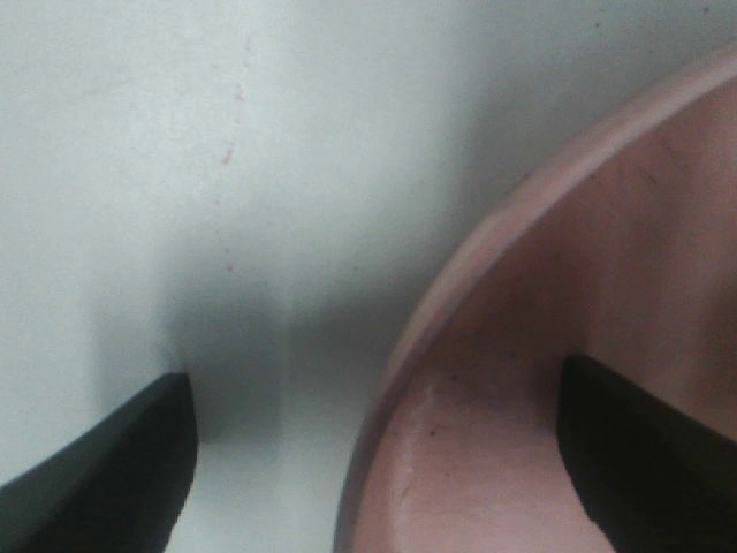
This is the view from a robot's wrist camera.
Operator: depth of the point at (24, 366)
Robot: 114 mm
Operator: Estimate the camera's range to the point at (289, 446).
Robot: 121 mm
Operator: closer one? the point at (532, 118) / the point at (71, 497)
Robot: The point at (71, 497)
Operator: If I'm looking through this camera, how far away is the point at (500, 423)?
Robot: 117 mm
